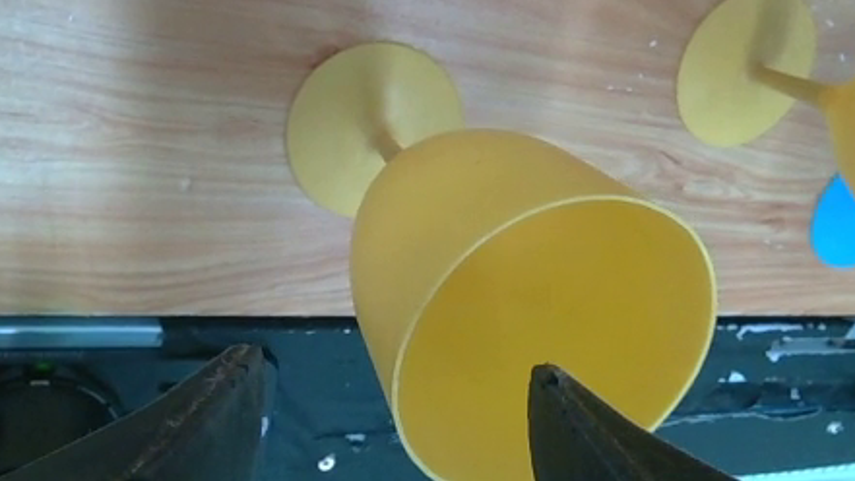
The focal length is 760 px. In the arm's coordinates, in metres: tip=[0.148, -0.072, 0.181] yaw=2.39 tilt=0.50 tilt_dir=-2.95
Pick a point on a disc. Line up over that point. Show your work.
Disc: pixel (377, 97)
Going straight down, the gripper lands at: (371, 333)
Gap right in the picture ≈ 0.045 m
Gap up in the picture ≈ 0.011 m
Picture right, in the arm's axes = (cos(yaw), sin(yaw)) = (cos(2.39), sin(2.39)) = (-0.731, 0.683)
Picture up, in the arm's axes = (-sin(yaw), cos(yaw)) = (-0.683, -0.731)
Move = gap right · picture right + gap up · picture up = 0.045 · (-0.731, 0.683) + 0.011 · (-0.683, -0.731) = (-0.040, 0.023) m
Target = tip + move = (0.148, -0.072) + (-0.040, 0.023) = (0.108, -0.049) m
Length of the move = √((-0.040)² + 0.023²) = 0.046 m
Lined up to begin with (within 0.02 m)? 0.046 ≥ 0.02, so no
